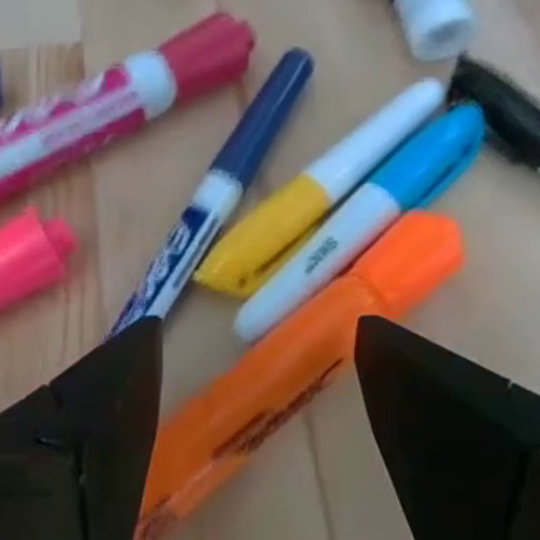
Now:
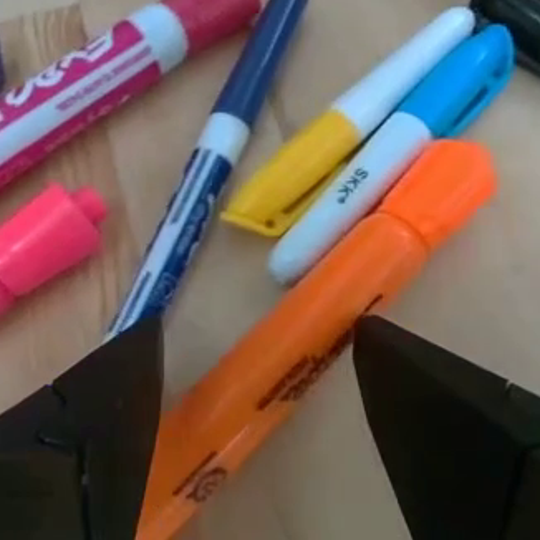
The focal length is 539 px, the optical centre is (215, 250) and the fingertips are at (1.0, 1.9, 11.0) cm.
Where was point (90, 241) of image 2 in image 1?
[54, 271]
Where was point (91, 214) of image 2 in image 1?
[61, 245]
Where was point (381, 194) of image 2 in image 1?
[351, 259]
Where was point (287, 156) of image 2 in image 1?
[260, 218]
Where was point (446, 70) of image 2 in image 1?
[416, 144]
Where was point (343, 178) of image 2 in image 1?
[313, 243]
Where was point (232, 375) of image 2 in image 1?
[196, 422]
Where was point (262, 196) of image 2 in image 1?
[234, 256]
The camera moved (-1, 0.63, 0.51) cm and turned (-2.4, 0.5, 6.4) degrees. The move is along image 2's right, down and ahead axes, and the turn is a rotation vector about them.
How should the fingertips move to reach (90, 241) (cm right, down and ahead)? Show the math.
Match in image 1: (54, 271)
Lens distortion: small
Corrected for the turn = (54, 271) rotated by (2.4, -0.5, -6.4) degrees = (51, 267)
Disparity in x = 51 - 90 = -39 px
Pixels from centre = 51 - 215 = -164 px
Depth = (focal length * move right - pixels from centre * move ahead) / disparity = (539 * (-1) - (-164) * 0.51) / (-39) = (-539 - (-83.64)) / (-39) = -455.36 / (-39) = 11.7 cm
Right of the camera = (x - centre x) * depth / focal length = (90 - 215) * 11.7 / 539 = -2.7 cm
Down from the camera = (y - centre y) * depth / focal length = (241 - 250) * 11.7 / 539 = -0.2 cm
From the fingertips = (right, down, depth) - fingertips = (-2.7, -0.2, 11.7) - (1.0, 1.9, 11.0) = (-3.7, -2.1, 0.7) cm
Between the fingers? maybe
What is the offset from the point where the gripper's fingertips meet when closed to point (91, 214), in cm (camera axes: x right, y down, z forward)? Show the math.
Match in image 1: (61, 245)
Lens distortion: small
Corrected for the turn = (61, 245) rotated by (2.4, -0.5, -6.4) degrees = (55, 240)
Disparity in x = 55 - 91 = -36 px
Pixels from centre = 55 - 215 = -160 px
Depth = (focal length * move right - pixels from centre * move ahead) / disparity = (539 * (-1) - (-160) * 0.51) / (-36) = (-539 - (-81.6)) / (-36) = -457.4 / (-36) = 12.7 cm
Right of the camera = (x - centre x) * depth / focal length = (91 - 215) * 12.7 / 539 = -2.9 cm
Down from the camera = (y - centre y) * depth / focal length = (214 - 250) * 12.7 / 539 = -0.8 cm
From the fingertips = (right, down, depth) - fingertips = (-2.9, -0.8, 12.7) - (1.0, 1.9, 11.0) = (-3.9, -2.7, 1.7) cm
Between the fingers? no
